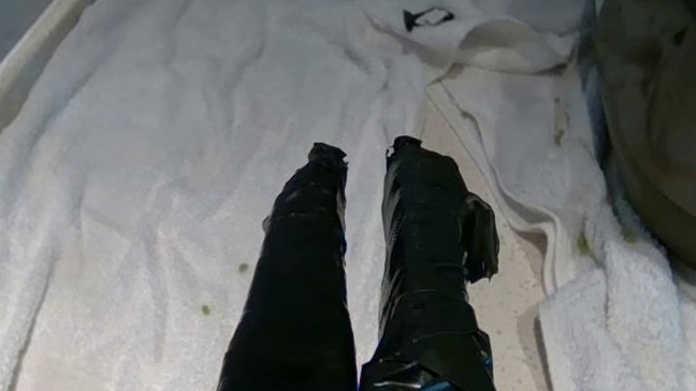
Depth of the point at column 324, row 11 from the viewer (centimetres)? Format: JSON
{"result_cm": 66}
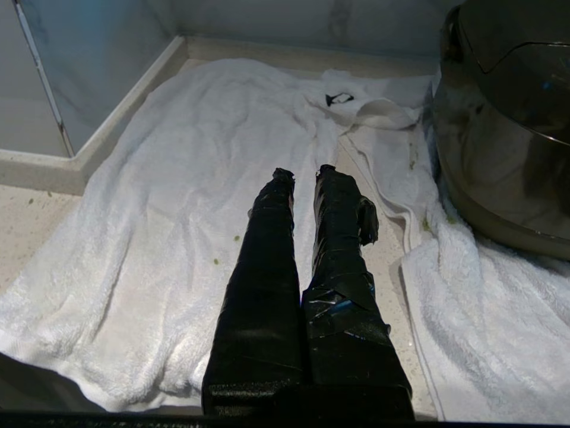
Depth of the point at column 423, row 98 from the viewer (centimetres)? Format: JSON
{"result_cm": 63}
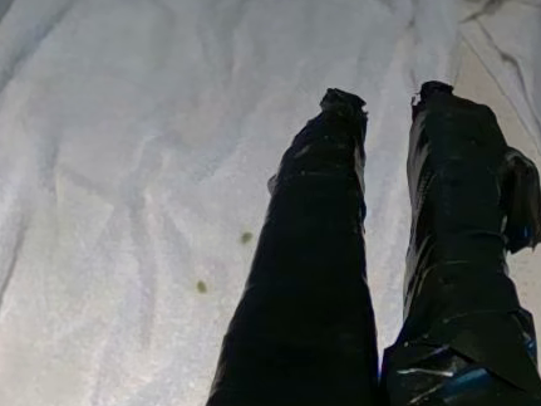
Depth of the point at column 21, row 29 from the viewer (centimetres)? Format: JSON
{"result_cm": 53}
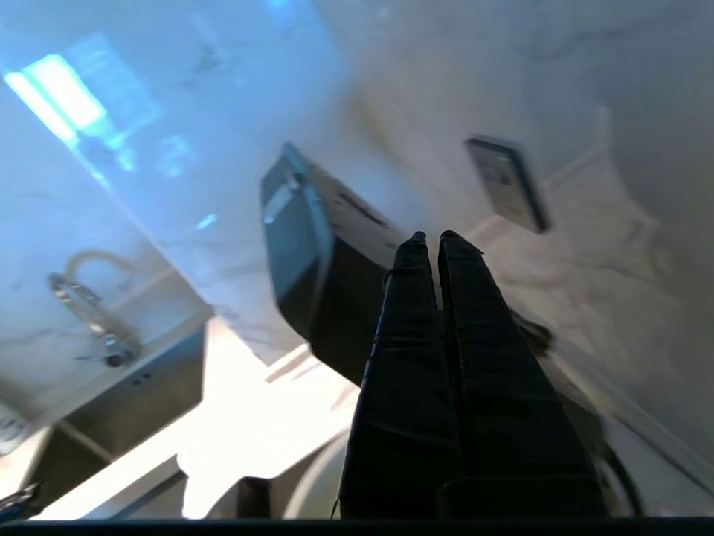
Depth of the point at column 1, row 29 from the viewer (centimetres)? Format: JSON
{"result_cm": 64}
